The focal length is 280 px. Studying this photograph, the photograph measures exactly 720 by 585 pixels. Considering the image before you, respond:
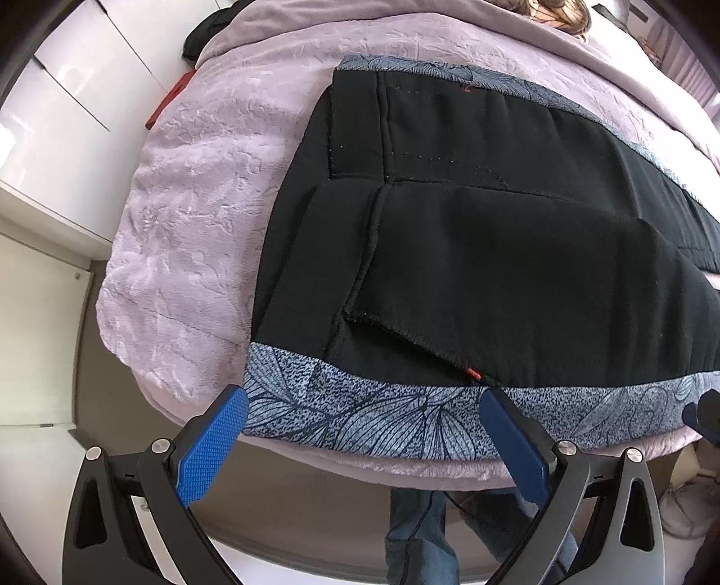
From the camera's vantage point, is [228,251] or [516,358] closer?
[516,358]

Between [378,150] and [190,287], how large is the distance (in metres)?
0.18

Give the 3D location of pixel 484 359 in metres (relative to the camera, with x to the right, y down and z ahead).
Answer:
(0.067, 0.029, 0.138)

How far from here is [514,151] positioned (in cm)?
17.7

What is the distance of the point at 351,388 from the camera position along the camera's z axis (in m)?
0.15

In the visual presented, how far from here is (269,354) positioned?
15.4 cm

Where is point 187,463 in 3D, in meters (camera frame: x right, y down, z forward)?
(-0.050, 0.046, 0.059)

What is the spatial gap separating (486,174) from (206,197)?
9.17 inches

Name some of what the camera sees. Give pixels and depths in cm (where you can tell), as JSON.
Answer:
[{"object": "lilac textured plush bedspread", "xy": [189, 216], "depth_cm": 20.4}, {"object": "white glossy wardrobe", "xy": [68, 104]}, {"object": "small red tag", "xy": [473, 372]}]

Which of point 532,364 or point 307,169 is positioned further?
point 307,169

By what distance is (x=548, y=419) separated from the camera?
13.3 cm

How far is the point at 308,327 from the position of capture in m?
0.16

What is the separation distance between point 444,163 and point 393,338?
0.436 ft

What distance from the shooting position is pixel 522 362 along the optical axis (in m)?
0.13

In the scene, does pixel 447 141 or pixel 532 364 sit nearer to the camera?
pixel 532 364

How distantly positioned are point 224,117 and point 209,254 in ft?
0.55

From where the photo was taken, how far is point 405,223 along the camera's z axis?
15.5 cm

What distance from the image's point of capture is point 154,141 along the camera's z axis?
24.0 centimetres
